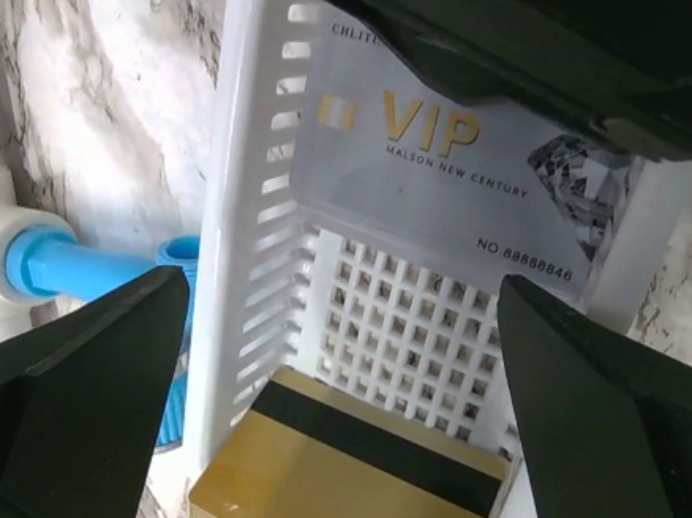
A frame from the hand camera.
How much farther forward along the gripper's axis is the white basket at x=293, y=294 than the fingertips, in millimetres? 36mm more.
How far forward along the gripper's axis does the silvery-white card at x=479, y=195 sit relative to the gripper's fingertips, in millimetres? 31mm from the fingertips.
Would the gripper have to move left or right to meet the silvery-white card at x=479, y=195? Going by the photo, right.
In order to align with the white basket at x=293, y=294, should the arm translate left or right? Confirmed: left.
